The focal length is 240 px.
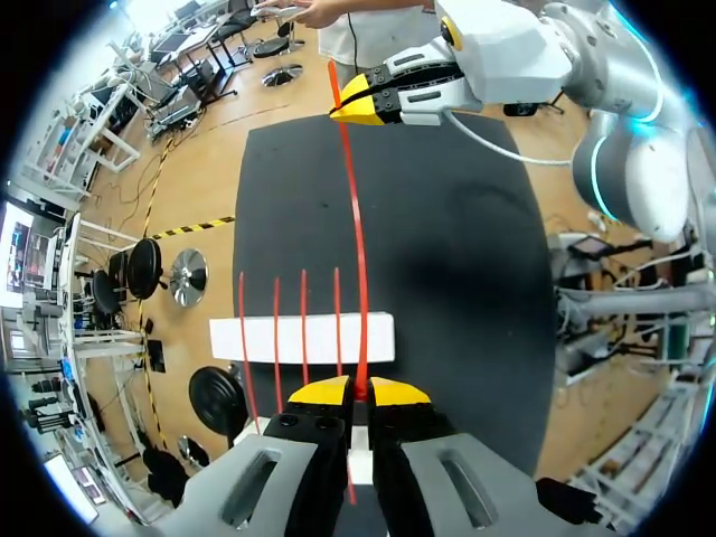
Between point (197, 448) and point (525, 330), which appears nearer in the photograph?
point (525, 330)

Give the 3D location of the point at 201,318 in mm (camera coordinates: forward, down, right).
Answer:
(1216, 261, -1008)

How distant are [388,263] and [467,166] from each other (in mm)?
286

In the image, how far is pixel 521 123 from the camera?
4.316ft

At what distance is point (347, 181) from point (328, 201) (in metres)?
0.057

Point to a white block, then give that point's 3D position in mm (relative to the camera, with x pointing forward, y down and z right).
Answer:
(320, 339), at (304, 84, -57)

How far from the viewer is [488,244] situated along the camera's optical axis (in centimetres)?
42.4

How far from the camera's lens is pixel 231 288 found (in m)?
1.235

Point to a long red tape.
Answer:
(357,224)

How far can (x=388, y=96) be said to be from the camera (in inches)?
5.86

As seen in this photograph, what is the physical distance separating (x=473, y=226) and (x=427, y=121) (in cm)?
32.3

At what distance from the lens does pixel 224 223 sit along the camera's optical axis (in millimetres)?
1273

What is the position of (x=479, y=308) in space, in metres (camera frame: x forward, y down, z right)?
(0.410, 0.060, 0.220)

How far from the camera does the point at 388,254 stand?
426 millimetres

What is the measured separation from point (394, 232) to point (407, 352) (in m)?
0.222

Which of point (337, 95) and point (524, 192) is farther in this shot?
point (524, 192)

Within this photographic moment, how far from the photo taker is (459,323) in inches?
16.06

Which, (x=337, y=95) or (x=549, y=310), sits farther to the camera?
(x=549, y=310)

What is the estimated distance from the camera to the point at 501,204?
0.434m
